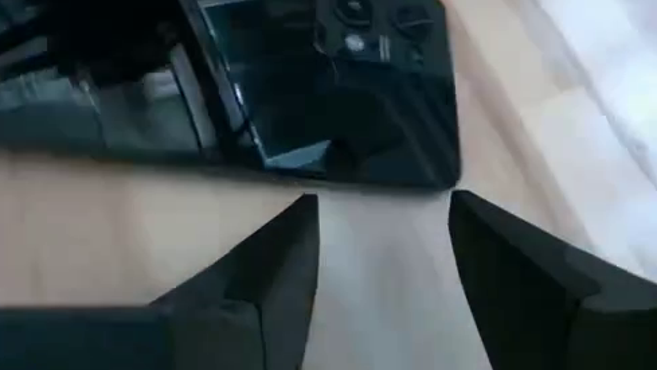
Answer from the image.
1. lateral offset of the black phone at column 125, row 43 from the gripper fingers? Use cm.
left by 6.8 centimetres
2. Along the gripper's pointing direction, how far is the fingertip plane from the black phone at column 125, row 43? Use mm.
about 20 millimetres
